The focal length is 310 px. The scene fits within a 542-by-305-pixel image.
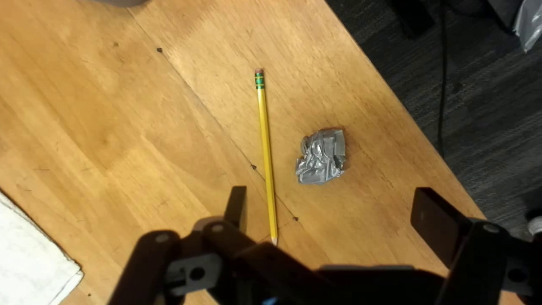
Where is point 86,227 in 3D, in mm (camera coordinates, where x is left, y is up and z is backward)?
(231, -91, -386)

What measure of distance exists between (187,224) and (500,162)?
1177 millimetres

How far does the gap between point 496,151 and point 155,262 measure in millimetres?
1298

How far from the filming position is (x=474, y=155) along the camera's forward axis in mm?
1114

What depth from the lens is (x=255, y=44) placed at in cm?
27.8

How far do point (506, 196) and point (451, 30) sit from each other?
630mm

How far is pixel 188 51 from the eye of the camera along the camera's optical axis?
0.293 metres

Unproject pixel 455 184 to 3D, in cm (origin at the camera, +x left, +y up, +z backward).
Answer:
(-16.2, -2.7, -27.6)

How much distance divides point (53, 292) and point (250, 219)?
0.317m

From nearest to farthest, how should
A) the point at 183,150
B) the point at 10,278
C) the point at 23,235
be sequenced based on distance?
the point at 183,150 → the point at 23,235 → the point at 10,278

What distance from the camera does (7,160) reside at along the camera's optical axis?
15.01 inches

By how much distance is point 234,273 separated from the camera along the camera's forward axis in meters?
0.097

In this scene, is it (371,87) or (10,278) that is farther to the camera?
(10,278)

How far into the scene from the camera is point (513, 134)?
1.069 m

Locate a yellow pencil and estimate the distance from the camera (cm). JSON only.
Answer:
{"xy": [266, 160], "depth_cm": 30.3}

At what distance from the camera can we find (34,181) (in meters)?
0.382

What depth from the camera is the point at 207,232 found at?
0.113m

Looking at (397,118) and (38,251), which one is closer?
(397,118)
